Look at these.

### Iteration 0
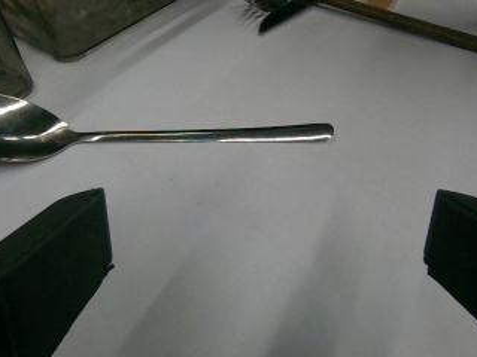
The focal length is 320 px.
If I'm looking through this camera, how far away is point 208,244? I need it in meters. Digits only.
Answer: 0.136
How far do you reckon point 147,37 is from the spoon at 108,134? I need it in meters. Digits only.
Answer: 0.094
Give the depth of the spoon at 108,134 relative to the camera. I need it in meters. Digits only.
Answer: 0.165

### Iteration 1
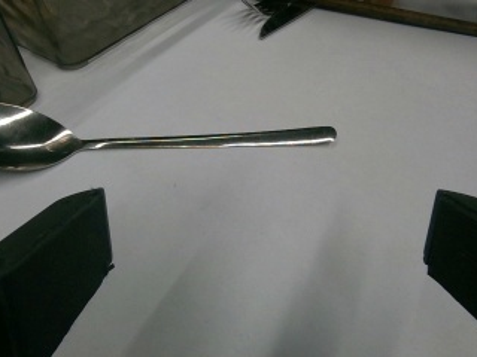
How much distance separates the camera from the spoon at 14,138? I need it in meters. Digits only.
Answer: 0.145
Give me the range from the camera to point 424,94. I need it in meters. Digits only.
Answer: 0.221
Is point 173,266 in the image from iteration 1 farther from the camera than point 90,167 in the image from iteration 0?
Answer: No.
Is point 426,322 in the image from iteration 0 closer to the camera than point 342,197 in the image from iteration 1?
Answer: Yes.
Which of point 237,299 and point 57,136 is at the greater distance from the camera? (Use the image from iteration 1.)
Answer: point 57,136
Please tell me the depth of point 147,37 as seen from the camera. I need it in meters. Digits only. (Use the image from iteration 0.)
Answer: 0.222
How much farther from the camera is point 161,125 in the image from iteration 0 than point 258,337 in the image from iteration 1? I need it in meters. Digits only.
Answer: 0.056
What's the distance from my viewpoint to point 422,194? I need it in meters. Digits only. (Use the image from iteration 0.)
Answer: 0.167
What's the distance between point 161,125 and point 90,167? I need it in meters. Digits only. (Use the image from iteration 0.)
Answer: 0.043
